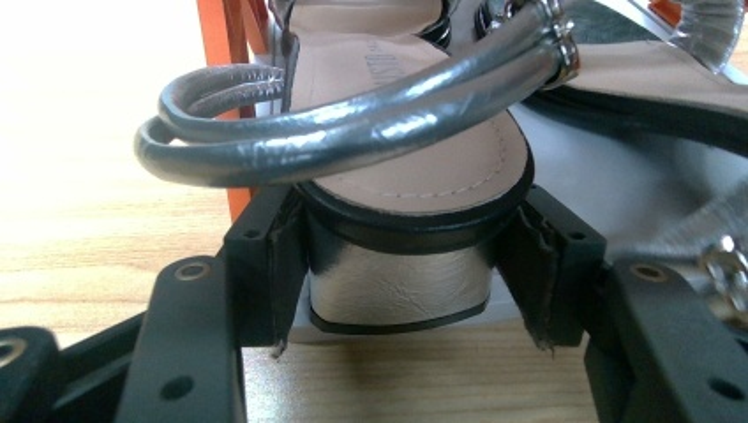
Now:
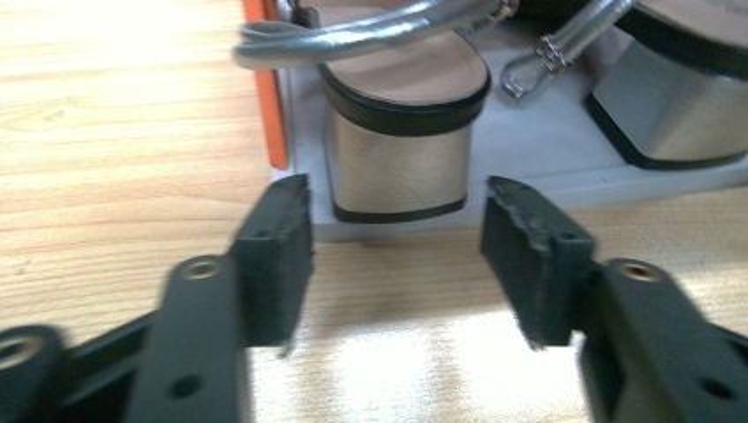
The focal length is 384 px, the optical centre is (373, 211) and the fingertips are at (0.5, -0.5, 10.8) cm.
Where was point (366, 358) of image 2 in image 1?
out of view
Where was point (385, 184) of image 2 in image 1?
[377, 297]
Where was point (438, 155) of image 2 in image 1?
[448, 269]
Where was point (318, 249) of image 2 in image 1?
[293, 351]
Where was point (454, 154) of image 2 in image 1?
[470, 264]
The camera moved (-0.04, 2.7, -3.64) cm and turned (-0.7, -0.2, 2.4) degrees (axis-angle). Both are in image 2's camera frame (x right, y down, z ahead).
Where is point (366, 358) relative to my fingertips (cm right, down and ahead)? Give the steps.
In image 1: out of view, so can't triangulate
Estimated depth ~ 12.5 cm
Right of the camera = (x - centre x) * depth / focal length = (366 - 373) * 12.5 / 384 = -0.2 cm
Down from the camera = (y - centre y) * depth / focal length = (358 - 211) * 12.5 / 384 = 4.8 cm
From the fingertips = (right, down, depth) - fingertips = (-0.2, 4.8, 12.5) - (0.5, -0.5, 10.8) = (-0.7, 5.3, 1.7) cm
Between the fingers? no
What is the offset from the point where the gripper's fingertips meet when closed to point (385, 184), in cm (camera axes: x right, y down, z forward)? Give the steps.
In image 1: (377, 297)
Lens distortion: small
Without the rotation = (377, 297) rotated by (0.7, 0.2, -2.4) degrees = (382, 292)
Parallax in y = 292 - 184 = 108 px
Pixels from centre = 292 - 211 = 81 px
Depth = (focal length * move down - pixels from centre * move ahead) / parallax = (384 * 2.7 - 81 * (-3.64)) / 108 = (1036.8 - (-294.84)) / 108 = 1331.64 / 108 = 12.3 cm
Right of the camera = (x - centre x) * depth / focal length = (385 - 373) * 12.3 / 384 = 0.4 cm
Down from the camera = (y - centre y) * depth / focal length = (184 - 211) * 12.3 / 384 = -0.9 cm
From the fingertips = (right, down, depth) - fingertips = (0.4, -0.9, 12.3) - (0.5, -0.5, 10.8) = (-0.1, -0.4, 1.5) cm
Between the fingers? no
